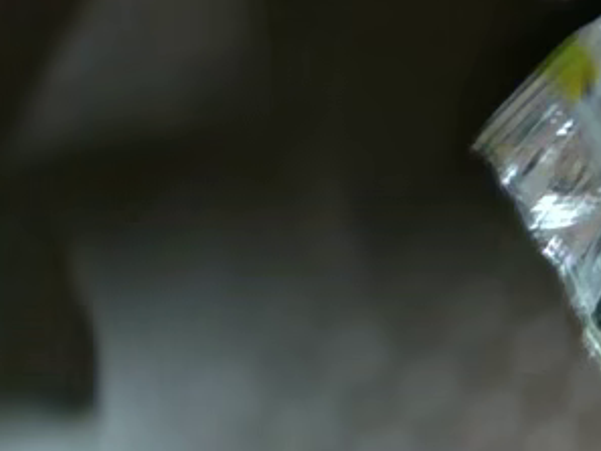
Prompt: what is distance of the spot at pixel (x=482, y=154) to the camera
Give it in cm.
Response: about 11.8 centimeters

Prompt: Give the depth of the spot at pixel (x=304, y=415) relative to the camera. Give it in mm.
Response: about 122 millimeters

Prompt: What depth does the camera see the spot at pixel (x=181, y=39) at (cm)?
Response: about 10.4 centimeters

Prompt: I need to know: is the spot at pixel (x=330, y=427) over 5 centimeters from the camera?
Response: yep

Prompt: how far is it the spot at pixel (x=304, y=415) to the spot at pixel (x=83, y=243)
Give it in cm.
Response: about 5.0 centimeters

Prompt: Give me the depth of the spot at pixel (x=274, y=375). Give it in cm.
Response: about 11.9 centimeters

